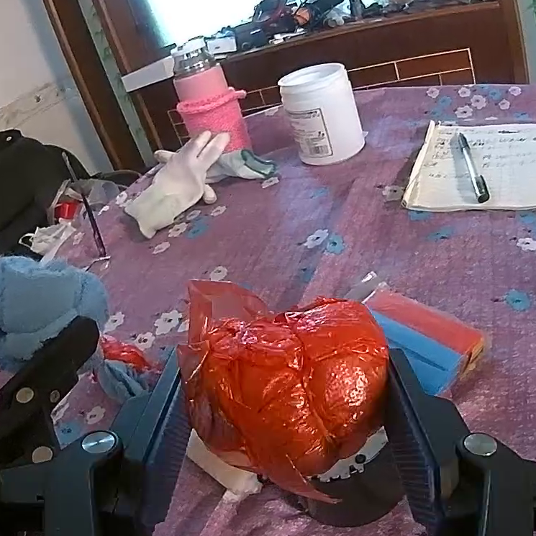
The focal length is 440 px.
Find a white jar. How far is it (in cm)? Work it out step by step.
Location: (321, 110)
Edges: (290, 123), (356, 106)
Size in pixels = sqrt((356 - 290)^2 + (123 - 106)^2) = 68 px
True size: about 8.1 cm
Depth = focal length * true size / size in pixels = 440 * 8.1 / 68 = 52.4 cm
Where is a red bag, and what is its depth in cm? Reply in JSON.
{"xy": [285, 393], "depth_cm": 9.8}
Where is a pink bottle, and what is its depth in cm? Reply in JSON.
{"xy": [209, 103], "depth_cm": 54.9}
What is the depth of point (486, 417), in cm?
19.7
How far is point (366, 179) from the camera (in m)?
0.443
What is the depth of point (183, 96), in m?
0.559
